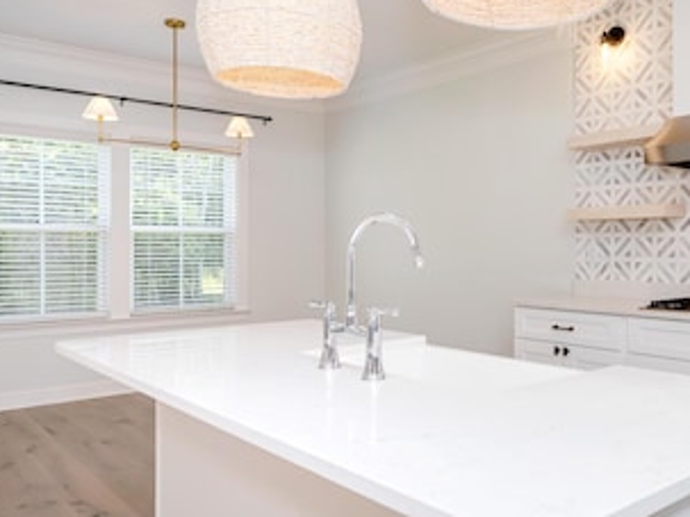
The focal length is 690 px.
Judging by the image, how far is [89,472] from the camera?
13.2ft

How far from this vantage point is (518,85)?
4.59 meters

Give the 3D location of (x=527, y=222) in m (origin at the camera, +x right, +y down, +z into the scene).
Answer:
(1.24, -0.25, 4.56)

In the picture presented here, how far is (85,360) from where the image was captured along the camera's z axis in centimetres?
233

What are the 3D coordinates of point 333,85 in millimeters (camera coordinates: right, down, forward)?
(-22, -521, 2119)

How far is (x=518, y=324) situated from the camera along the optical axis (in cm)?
389

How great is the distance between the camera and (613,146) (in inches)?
150

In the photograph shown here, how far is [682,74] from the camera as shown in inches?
126

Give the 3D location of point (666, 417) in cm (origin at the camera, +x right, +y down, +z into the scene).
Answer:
(65, 33, 131)

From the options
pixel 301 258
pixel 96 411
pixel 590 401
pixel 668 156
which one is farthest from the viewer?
pixel 301 258

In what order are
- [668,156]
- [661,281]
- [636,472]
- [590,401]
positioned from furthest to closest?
1. [661,281]
2. [668,156]
3. [590,401]
4. [636,472]

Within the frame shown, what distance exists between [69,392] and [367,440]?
4.88 metres

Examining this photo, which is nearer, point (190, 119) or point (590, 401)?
point (590, 401)

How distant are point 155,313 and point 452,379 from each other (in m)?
4.32

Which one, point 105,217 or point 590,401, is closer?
point 590,401

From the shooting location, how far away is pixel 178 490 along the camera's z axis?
2.57m

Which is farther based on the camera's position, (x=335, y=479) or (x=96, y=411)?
(x=96, y=411)

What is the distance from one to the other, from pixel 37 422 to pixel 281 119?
3069 millimetres

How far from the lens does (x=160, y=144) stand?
5.90m

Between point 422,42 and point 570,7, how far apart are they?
11.6 ft

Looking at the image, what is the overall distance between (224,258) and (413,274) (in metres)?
1.71

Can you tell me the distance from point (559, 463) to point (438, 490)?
23cm

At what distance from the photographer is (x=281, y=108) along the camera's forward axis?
6.51 m
